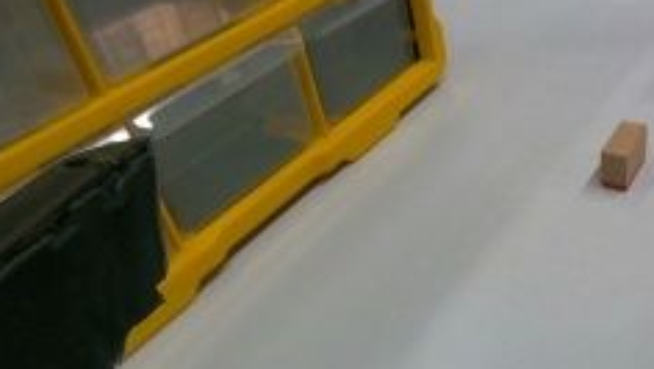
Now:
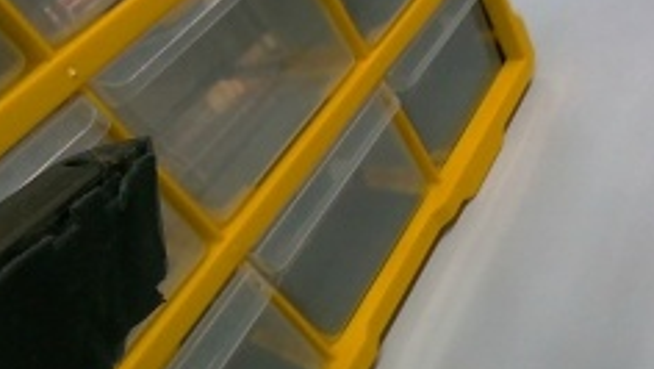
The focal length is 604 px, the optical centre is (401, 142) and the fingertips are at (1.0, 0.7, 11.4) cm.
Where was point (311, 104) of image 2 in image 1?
[223, 20]
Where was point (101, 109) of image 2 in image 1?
out of view
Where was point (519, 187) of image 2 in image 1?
[396, 160]
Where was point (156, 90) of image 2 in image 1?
out of view
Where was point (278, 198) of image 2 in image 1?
[167, 81]
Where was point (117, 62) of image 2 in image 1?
out of view
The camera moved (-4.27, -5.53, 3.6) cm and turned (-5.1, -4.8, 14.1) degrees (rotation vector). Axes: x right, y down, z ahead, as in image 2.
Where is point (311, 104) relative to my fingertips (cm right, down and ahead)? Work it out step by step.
Match in image 1: (223, 20)
Lens distortion: small
With the camera's turn undone = (223, 20) rotated by (5.1, 4.8, -14.1) degrees = (243, 8)
Shift in y = 8 - 104 = -96 px
Pixels from centre = 8 - 142 = -134 px
Depth = (focal length * move down - pixels from centre * move ahead) / shift = (604 * (-5.53) - (-134) * 3.6) / (-96) = (-3340.12 - (-482.4)) / (-96) = -2857.72 / (-96) = 29.8 cm
Right of the camera = (x - centre x) * depth / focal length = (311 - 401) * 29.8 / 604 = -4.4 cm
Down from the camera = (y - centre y) * depth / focal length = (104 - 142) * 29.8 / 604 = -1.9 cm
Offset = (right, down, depth) - fingertips = (-4.4, -1.9, 29.8) - (1.0, 0.7, 11.4) = (-5.4, -2.6, 18.4) cm
Between the fingers? no
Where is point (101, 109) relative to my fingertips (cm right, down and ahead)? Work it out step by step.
Match in image 1: out of view, so can't triangulate
Estimated depth ≈ 20.7 cm
Right of the camera = (x - centre x) * depth / focal length = (101 - 401) * 20.7 / 604 = -10.3 cm
Down from the camera = (y - centre y) * depth / focal length = (109 - 142) * 20.7 / 604 = -1.1 cm
Offset = (right, down, depth) - fingertips = (-10.3, -1.1, 20.7) - (1.0, 0.7, 11.4) = (-11.3, -1.8, 9.3) cm
Between the fingers? no
